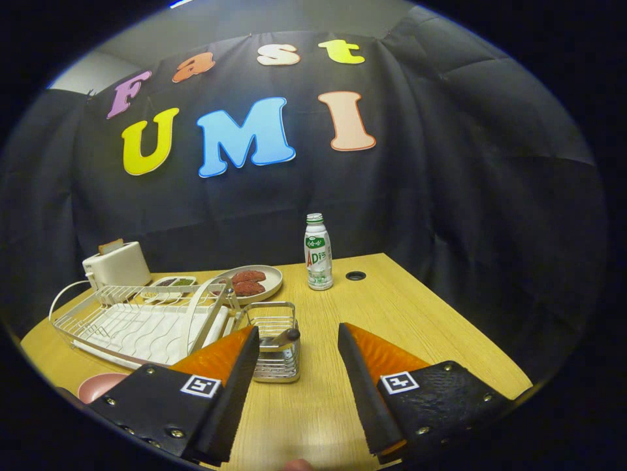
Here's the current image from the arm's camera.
[request] Find the depth of the cream toaster @ (116, 265). I need it in centimeters.
[reply] 41.8cm.
[request] Tell me how far into the scene pixel (223, 132) sits, measured from the camera. I need it in centimeters.
[reply] 62.2cm.
[request] How far away does the dish rack @ (136, 321) sit from the point where this was shot? I need it in centimeters.
[reply] 31.8cm.
[request] distance camera the wooden desk @ (397, 307)
I need it in centimeters.
[reply] 36.7cm.
[request] Which would the camera see as farther away: the white drink bottle @ (318, 252) or pixel (277, 215)?
[reply] Pixel (277, 215).
[request] What distance is pixel (446, 261) from the camera at? I need it in centimeters.
[reply] 69.2cm.
[request] How far into the scene is pixel (398, 307), counting from the camera? I need it in centimeters.
[reply] 36.6cm.
